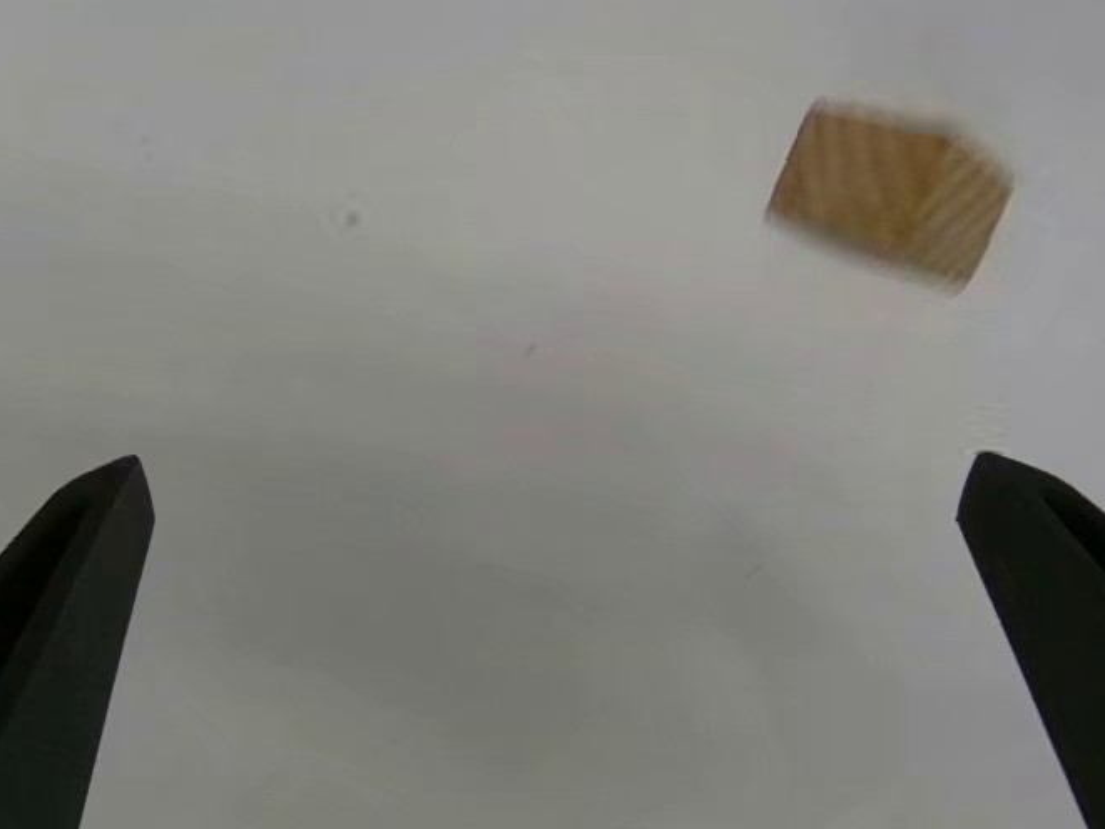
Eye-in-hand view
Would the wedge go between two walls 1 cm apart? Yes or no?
no
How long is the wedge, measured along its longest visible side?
The physical length of the wedge comes to roughly 4.9 cm.
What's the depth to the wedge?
The wedge appears at a camera distance of 23.4 cm.
